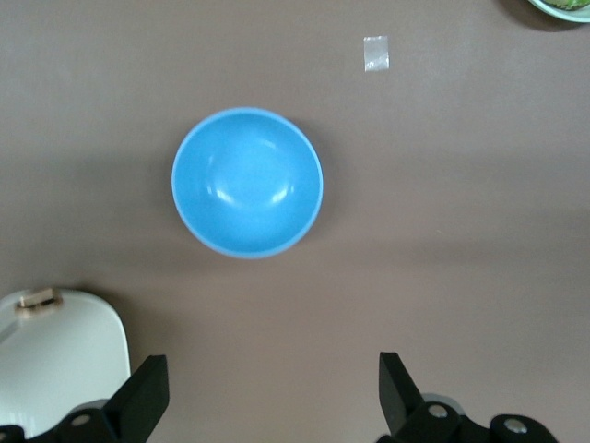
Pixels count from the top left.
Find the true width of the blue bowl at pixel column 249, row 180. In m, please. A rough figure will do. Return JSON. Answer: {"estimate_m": 0.13}
